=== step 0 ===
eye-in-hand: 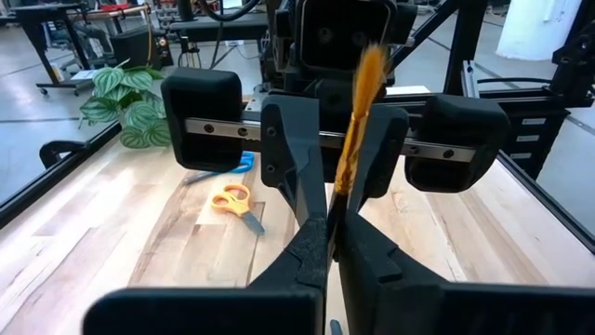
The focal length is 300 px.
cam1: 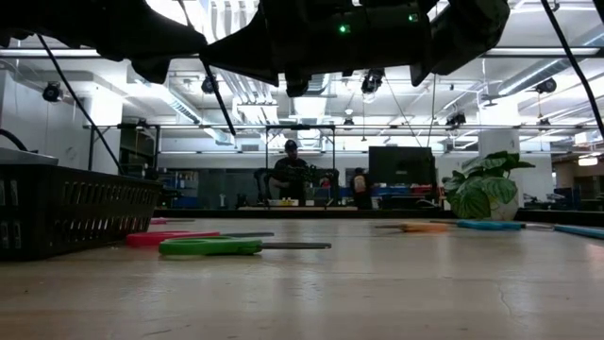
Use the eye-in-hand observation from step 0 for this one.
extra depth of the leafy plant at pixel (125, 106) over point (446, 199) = 0.16 m
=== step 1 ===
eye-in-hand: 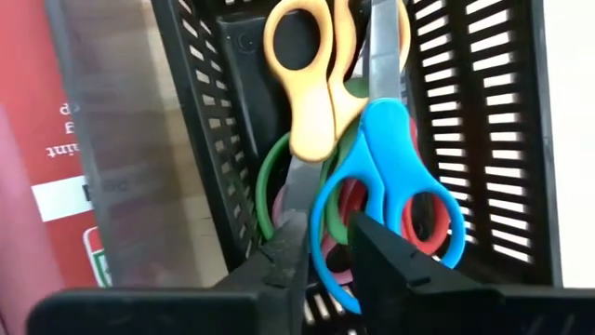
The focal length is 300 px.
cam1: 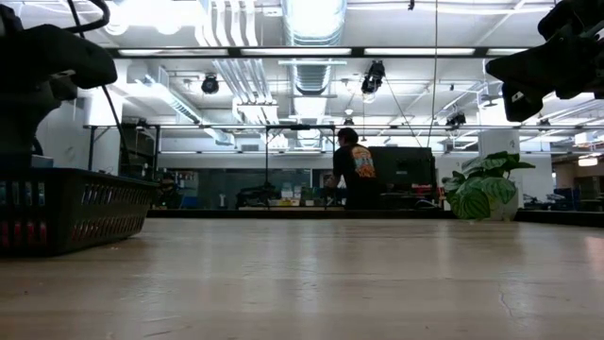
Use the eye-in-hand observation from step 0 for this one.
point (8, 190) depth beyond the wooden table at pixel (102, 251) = 1.77 m
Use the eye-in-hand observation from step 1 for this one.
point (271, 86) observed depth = 0.13 m
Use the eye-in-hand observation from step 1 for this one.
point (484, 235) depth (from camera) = 0.12 m
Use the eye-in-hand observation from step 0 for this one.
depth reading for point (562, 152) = 1.98 m
